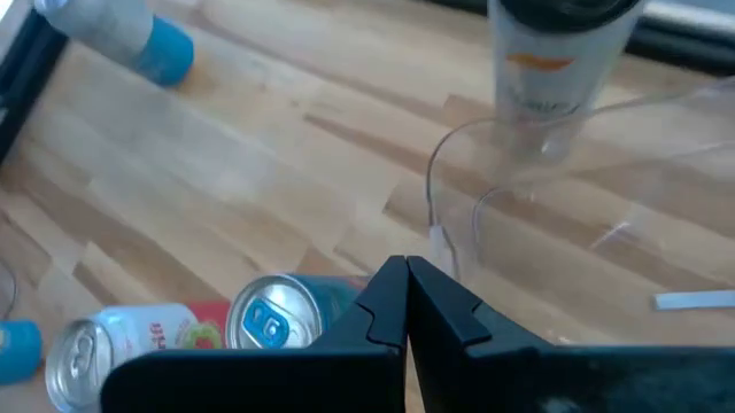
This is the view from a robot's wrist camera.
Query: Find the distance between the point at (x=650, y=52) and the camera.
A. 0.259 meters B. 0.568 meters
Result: A
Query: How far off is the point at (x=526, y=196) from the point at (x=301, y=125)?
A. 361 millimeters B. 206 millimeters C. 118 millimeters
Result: B
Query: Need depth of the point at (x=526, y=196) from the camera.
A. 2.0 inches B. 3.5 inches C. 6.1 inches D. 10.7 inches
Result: D
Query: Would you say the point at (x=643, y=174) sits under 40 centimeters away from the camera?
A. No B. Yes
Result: B
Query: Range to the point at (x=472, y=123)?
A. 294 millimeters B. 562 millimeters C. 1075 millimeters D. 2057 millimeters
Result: A
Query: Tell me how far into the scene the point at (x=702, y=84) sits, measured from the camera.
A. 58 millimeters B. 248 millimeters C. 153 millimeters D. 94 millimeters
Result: B
